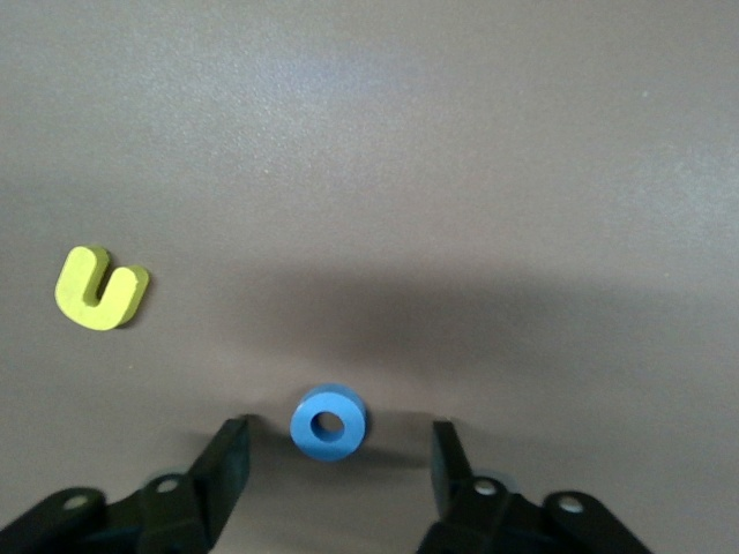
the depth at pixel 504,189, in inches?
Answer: 5.7 inches or so.
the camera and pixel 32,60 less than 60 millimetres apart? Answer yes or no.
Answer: No
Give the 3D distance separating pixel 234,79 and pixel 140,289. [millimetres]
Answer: Roughly 74 millimetres in a straight line.
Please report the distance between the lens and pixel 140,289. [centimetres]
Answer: Depth: 14.5 centimetres.
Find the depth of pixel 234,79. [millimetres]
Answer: Maybe 140 millimetres.
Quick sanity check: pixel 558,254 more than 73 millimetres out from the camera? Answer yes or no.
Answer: Yes
